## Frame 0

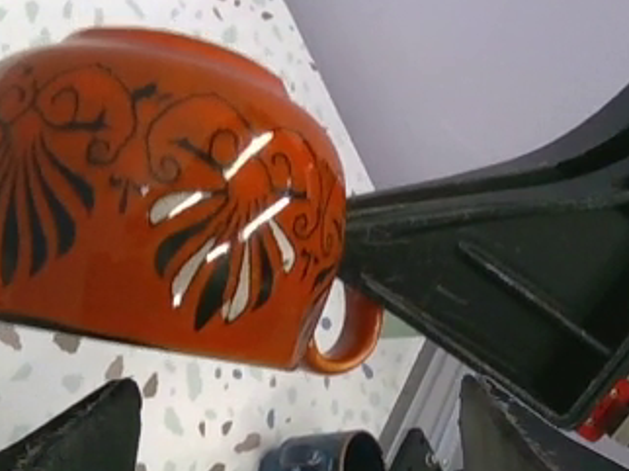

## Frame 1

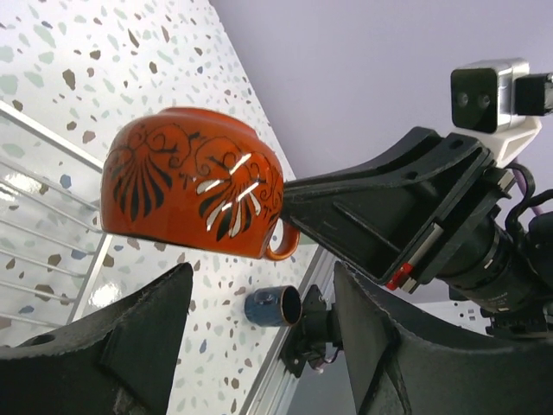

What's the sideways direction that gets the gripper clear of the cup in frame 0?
right
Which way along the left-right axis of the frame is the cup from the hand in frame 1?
left
